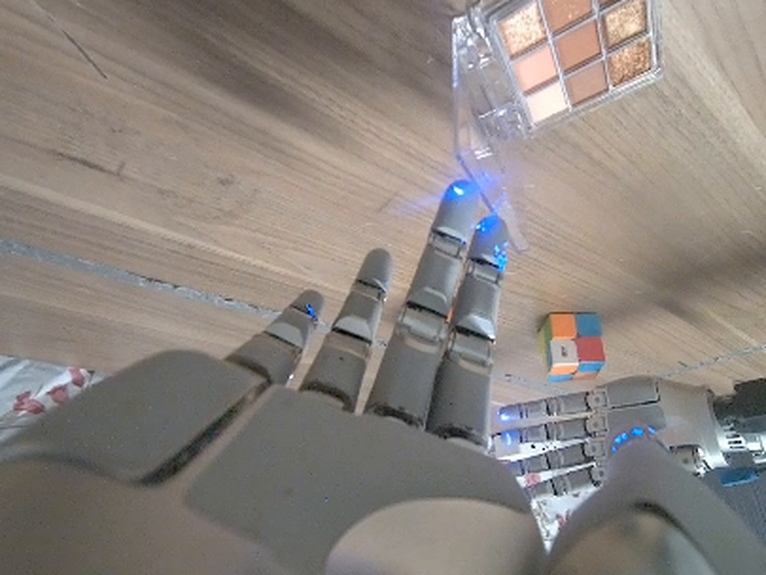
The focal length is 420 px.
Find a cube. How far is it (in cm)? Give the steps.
Position in the image: (574, 343)
Endpoints: (542, 348), (602, 344)
Size in pixels = sqrt((602 - 542)^2 + (348 - 344)^2) = 60 px
Physical size: about 5.7 cm
Depth = focal length * physical size / size in pixels = 420 * 5.7 / 60 = 39.9 cm
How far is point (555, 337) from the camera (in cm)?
41.3
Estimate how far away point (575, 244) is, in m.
0.33
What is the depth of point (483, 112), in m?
0.22
